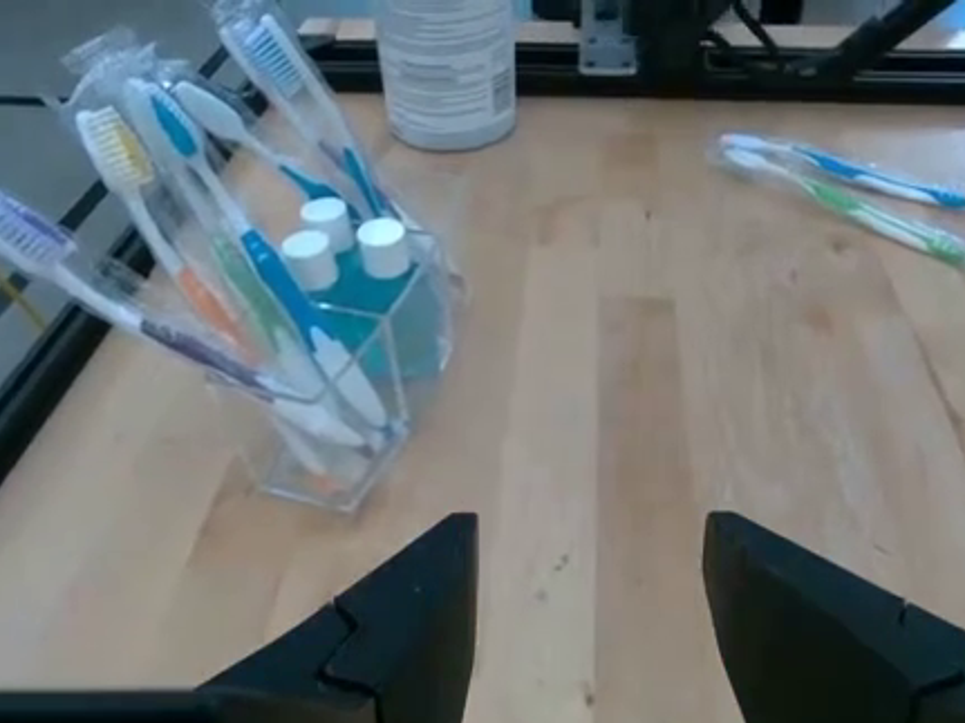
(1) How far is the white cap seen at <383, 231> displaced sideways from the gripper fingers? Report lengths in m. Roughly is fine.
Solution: Left 0.08 meters
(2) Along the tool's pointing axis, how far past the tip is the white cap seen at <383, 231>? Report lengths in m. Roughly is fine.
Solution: 0.25 meters
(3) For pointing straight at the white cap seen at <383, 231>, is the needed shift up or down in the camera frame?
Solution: Up
